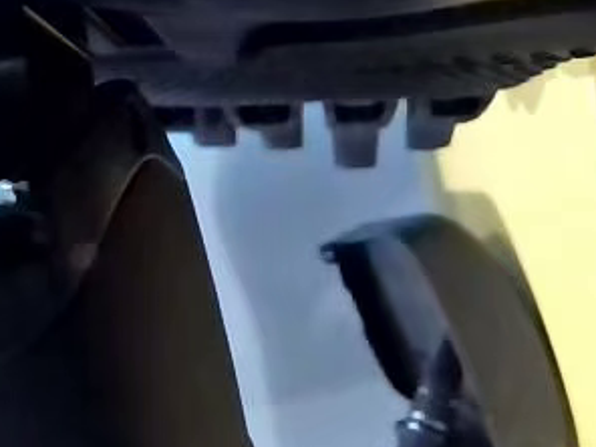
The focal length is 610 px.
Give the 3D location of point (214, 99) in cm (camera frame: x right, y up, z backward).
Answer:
(-1.3, 1.9, -9.0)

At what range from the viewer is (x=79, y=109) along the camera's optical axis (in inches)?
2.51

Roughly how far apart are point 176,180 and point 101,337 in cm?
2.4

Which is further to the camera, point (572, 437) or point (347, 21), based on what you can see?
point (572, 437)

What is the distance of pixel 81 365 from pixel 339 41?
46mm

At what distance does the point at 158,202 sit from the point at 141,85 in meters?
0.022

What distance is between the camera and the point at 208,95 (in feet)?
0.288

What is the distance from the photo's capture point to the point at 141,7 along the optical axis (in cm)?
6.1

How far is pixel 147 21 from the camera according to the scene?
0.213 feet

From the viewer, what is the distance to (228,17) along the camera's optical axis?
0.209 feet

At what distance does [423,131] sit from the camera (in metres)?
0.107

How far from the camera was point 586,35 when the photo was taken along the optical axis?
0.071 meters

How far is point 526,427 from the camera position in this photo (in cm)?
31.3

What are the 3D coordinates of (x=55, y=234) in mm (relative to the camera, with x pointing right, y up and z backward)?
(-23, -1, -57)

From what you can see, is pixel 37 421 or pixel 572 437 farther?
pixel 572 437

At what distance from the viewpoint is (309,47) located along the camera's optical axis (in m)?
0.073

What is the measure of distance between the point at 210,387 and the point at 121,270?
2.4 cm

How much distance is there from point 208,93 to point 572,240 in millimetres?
172

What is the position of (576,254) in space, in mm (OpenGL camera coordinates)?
(95, -10, -218)

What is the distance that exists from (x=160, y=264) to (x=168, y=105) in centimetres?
3.4
